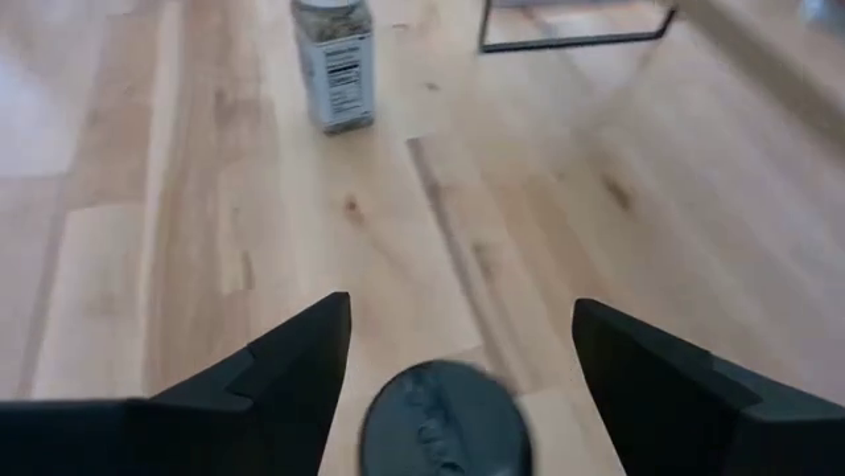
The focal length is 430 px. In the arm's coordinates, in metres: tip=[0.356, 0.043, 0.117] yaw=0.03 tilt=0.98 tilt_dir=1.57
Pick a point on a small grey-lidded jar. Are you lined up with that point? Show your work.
Small grey-lidded jar: at (333, 20)
Spot straight below the gripper: (433, 426)
Error right in the image ≈ -0.063 m
Error up in the image ≈ 0.202 m
Image right, in the arm's axes = (cos(yaw), sin(yaw)) = (cos(0.03), sin(0.03)) = (1.000, 0.030)
Image up, in the arm's axes = (-sin(yaw), cos(yaw)) = (-0.030, 1.000)
Move = error right · image right + error up · image up = -0.063 · (1.000, 0.030) + 0.202 · (-0.030, 1.000) = (-0.069, 0.200) m
New position = tip + move = (0.356, 0.043) + (-0.069, 0.200) = (0.287, 0.243) m
Length of the move = √((-0.069)² + 0.200²) = 0.212 m
Lined up (within 0.02 m)? 0.212 ≥ 0.02, so no
